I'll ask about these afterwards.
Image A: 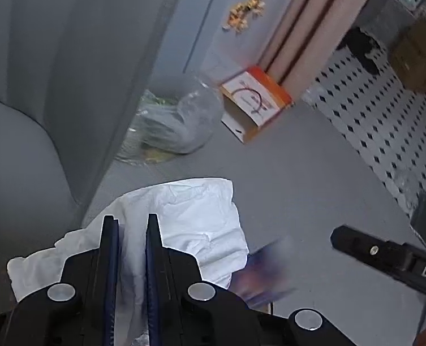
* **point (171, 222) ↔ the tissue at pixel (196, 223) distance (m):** 0.01
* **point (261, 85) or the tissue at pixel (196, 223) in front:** tissue at pixel (196, 223)
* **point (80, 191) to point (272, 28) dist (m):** 1.02
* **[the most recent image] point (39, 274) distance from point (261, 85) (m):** 1.25
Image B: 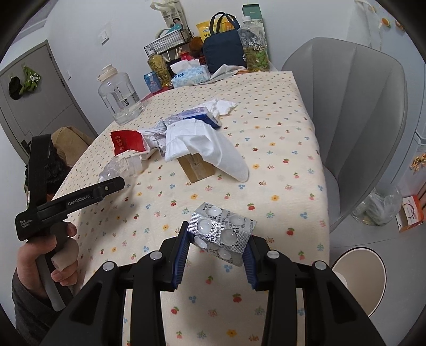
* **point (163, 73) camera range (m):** 0.69
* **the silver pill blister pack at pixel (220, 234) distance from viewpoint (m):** 0.10
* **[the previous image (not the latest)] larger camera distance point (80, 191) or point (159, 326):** point (80, 191)
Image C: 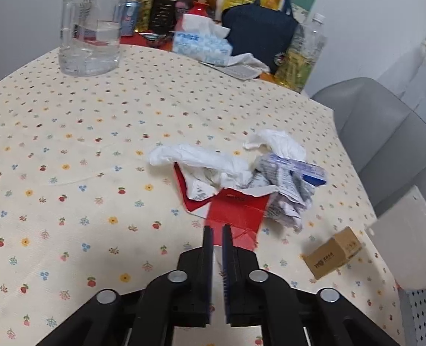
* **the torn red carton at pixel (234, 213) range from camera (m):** 0.19
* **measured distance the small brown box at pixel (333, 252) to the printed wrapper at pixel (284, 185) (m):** 0.07
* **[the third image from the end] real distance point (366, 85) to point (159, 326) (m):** 2.13
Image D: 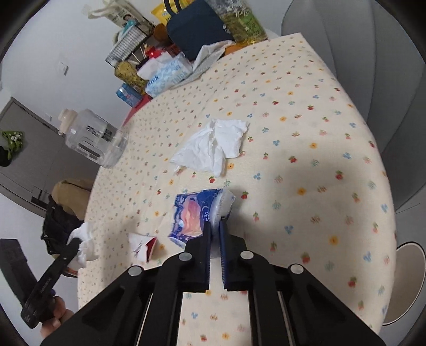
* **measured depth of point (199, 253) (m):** 0.09
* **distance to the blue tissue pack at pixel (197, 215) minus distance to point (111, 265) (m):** -0.09
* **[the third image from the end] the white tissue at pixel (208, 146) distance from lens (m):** 0.15
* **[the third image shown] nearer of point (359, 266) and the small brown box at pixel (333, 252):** small brown box at pixel (333, 252)
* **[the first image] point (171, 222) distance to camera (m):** 0.13
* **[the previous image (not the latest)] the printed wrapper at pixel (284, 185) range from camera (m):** 0.18
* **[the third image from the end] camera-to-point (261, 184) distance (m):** 0.17
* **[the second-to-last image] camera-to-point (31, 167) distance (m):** 0.18
